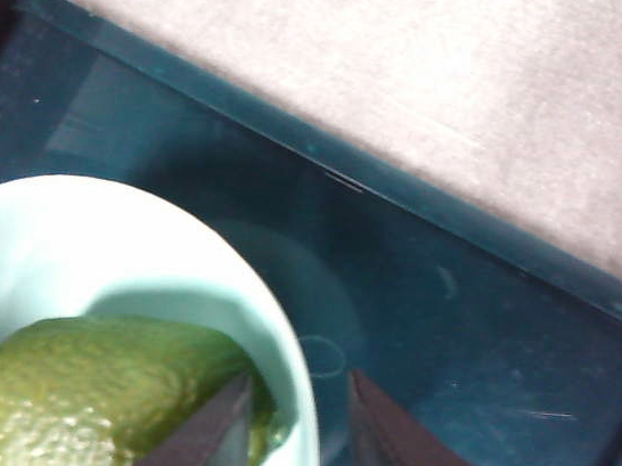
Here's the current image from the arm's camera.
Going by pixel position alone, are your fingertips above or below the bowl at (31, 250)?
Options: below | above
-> below
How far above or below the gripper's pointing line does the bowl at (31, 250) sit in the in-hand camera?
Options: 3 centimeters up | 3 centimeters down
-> 3 centimeters up
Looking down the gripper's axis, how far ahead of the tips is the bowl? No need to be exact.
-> 2 centimeters
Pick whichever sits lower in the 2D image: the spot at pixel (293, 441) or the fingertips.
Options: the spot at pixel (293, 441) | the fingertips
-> the spot at pixel (293, 441)
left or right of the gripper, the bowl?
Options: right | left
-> left
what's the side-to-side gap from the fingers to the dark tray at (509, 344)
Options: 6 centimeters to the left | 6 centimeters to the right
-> 6 centimeters to the right
